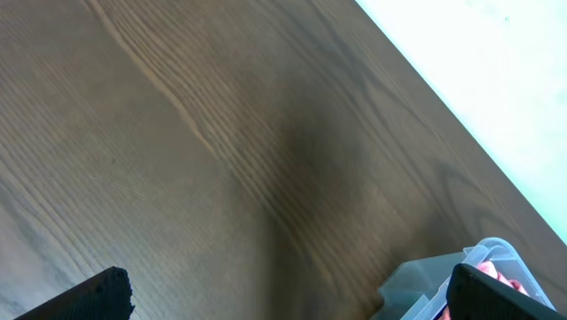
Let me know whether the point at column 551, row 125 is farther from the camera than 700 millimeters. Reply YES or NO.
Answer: NO
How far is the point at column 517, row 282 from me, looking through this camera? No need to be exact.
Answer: 329 millimeters
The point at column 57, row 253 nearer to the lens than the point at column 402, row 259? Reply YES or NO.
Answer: YES
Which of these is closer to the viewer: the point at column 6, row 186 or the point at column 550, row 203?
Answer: The point at column 6, row 186
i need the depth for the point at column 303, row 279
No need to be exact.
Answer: 396 millimeters
